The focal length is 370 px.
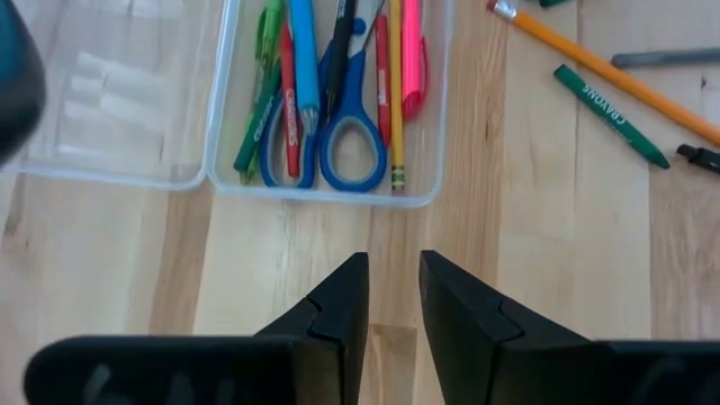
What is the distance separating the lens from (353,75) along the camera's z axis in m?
0.22

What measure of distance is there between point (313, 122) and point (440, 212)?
92 millimetres

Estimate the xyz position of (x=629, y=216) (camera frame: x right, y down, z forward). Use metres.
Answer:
(0.158, 0.006, 0.213)

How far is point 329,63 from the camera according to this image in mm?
223

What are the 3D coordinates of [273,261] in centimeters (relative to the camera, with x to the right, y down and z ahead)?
(-5.3, 3.3, 21.8)

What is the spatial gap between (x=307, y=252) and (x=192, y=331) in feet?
0.27

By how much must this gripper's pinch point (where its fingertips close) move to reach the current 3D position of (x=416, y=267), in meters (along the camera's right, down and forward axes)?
(0.022, 0.017, 0.105)

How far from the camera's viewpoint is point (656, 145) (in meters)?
0.22

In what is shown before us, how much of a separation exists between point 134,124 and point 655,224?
1.075 feet

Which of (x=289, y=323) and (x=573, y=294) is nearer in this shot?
(x=289, y=323)

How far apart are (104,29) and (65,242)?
14.5 centimetres

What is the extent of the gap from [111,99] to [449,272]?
0.25 meters

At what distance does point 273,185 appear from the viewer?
217mm

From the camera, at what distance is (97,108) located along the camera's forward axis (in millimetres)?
237

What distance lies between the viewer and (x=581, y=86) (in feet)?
0.73

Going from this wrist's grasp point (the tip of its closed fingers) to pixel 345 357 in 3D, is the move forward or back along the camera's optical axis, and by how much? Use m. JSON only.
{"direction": "back", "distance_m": 0.049}

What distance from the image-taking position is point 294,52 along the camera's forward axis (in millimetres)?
220

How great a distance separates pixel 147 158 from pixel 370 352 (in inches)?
7.23

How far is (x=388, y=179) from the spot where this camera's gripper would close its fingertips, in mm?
119

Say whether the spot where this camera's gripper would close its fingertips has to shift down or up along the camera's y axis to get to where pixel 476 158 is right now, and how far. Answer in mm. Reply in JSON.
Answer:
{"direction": "up", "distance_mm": 48}

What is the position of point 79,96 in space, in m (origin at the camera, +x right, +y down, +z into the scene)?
(-0.188, -0.073, 0.239)

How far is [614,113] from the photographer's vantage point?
219 millimetres

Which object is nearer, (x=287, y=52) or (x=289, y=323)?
(x=289, y=323)

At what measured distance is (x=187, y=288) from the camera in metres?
0.22
